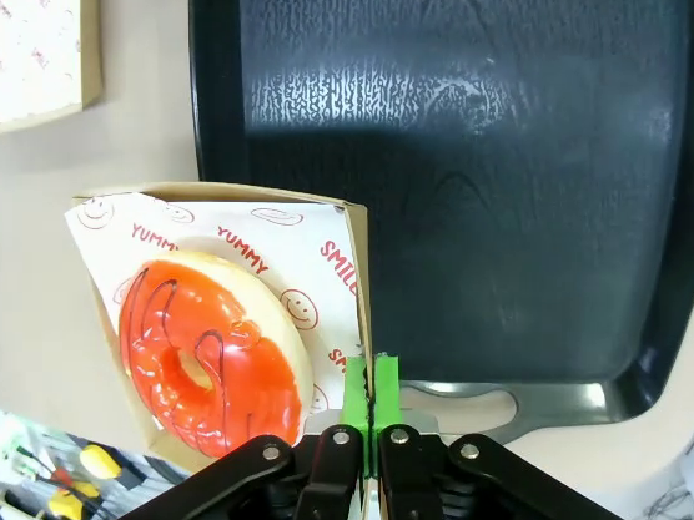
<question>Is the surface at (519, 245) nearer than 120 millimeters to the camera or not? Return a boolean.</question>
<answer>false</answer>
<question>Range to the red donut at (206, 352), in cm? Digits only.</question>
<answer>15.4</answer>
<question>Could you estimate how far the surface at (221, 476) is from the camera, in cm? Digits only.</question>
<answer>8.7</answer>
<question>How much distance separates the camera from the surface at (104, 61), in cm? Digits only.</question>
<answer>23.9</answer>
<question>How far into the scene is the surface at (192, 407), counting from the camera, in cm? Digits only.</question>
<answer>16.9</answer>
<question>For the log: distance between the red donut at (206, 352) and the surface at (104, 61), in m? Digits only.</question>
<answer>0.208</answer>
